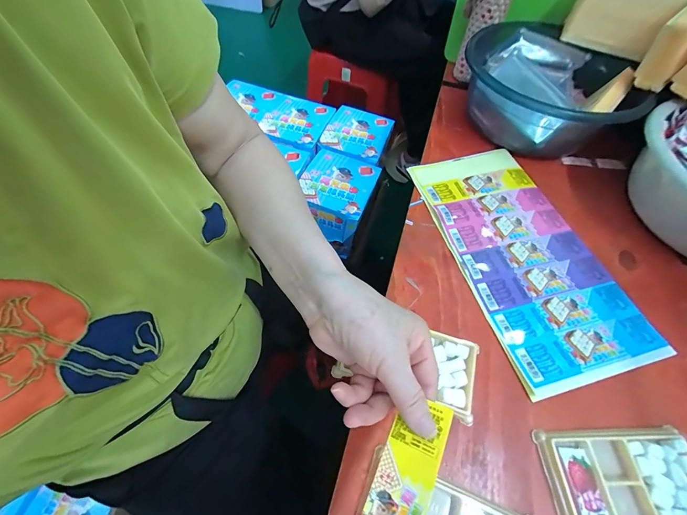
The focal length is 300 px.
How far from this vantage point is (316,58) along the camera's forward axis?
1.05 m

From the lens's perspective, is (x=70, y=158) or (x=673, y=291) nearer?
(x=70, y=158)

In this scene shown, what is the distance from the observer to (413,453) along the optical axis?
210 millimetres

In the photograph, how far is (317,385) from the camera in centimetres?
54.7

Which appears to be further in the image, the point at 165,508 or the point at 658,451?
the point at 165,508

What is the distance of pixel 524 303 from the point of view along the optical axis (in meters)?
0.35

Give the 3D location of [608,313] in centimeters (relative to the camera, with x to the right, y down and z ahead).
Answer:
(30.3, 6.5, 34.6)

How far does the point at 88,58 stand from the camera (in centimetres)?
15.5

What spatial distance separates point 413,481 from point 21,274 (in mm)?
255

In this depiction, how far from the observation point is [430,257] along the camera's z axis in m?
0.38

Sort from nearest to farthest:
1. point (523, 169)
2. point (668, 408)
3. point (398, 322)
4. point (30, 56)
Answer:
1. point (30, 56)
2. point (398, 322)
3. point (668, 408)
4. point (523, 169)

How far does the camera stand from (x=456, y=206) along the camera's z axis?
41.3 centimetres

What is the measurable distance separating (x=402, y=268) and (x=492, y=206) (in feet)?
0.53

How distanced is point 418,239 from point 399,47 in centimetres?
76.3

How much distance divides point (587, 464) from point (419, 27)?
3.317 ft

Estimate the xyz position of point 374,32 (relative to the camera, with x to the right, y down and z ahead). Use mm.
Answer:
(92, -663, 890)

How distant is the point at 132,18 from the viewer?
17.3cm

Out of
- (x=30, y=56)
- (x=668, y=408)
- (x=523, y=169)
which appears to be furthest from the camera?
(x=523, y=169)

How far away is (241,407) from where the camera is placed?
1.372ft

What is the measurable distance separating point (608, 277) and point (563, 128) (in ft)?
0.67

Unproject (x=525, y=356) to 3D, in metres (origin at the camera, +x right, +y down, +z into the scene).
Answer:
(0.189, 0.102, 0.313)

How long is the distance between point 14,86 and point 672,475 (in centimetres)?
51.3

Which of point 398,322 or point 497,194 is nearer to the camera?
point 398,322
